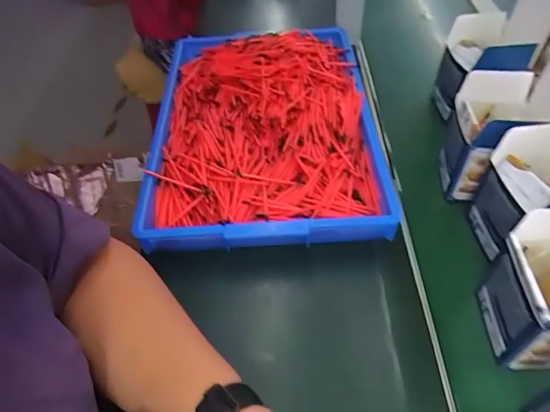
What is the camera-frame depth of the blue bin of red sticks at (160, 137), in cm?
55.5
